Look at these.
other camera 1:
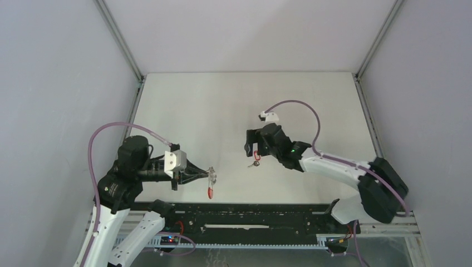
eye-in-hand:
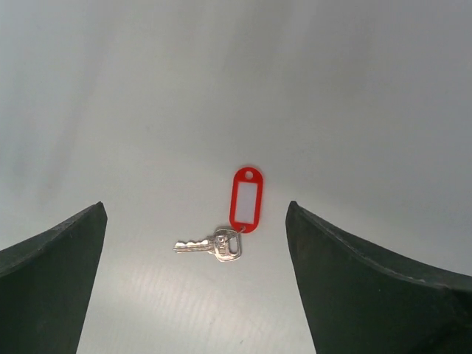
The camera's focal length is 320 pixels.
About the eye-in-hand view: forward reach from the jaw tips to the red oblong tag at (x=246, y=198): 5.9 cm
